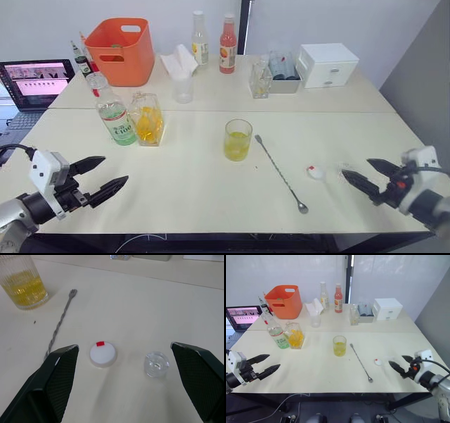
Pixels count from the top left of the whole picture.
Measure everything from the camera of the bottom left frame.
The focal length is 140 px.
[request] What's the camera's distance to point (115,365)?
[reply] 190mm
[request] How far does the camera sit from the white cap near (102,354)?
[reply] 193mm
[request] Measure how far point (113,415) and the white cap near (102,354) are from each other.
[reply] 77mm
